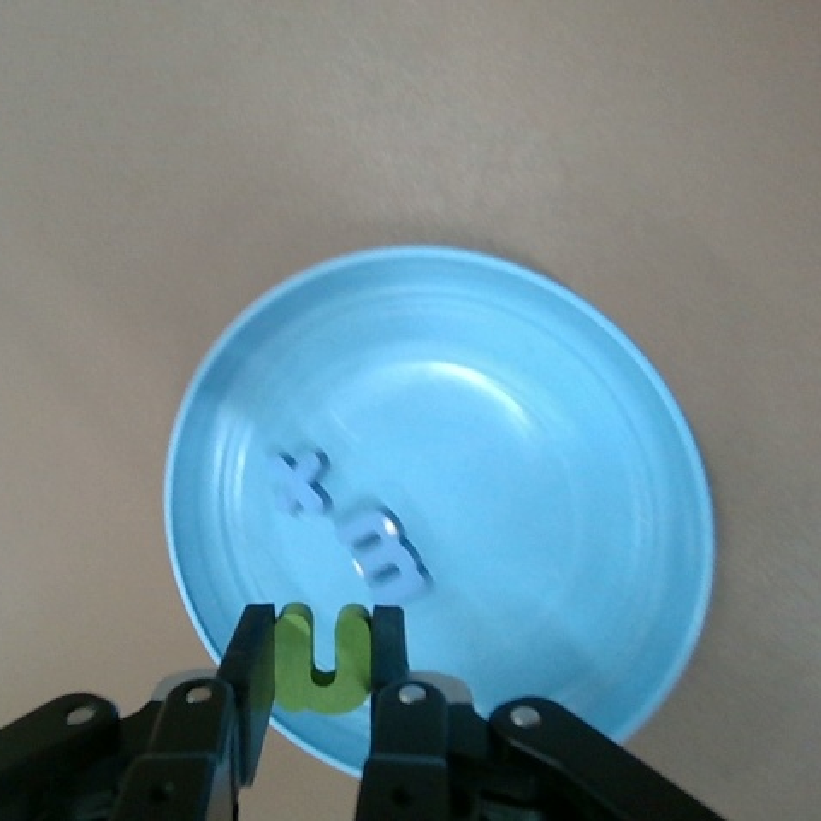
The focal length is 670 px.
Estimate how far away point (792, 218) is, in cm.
21.2
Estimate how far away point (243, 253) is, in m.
0.273
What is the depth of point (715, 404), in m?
0.225
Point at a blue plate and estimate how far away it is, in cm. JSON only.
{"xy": [435, 392], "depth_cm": 25.1}
